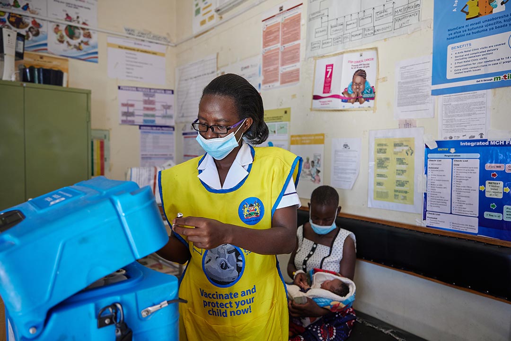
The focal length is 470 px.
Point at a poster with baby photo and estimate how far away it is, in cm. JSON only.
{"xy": [346, 81], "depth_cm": 218.6}
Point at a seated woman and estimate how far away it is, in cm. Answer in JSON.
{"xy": [324, 292], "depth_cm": 181.8}
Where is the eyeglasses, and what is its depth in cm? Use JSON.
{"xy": [213, 127], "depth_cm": 134.4}
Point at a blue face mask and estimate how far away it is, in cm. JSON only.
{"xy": [219, 145], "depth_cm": 134.9}
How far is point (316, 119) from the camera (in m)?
2.357
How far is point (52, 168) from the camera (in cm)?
279.5
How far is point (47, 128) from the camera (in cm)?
275.7
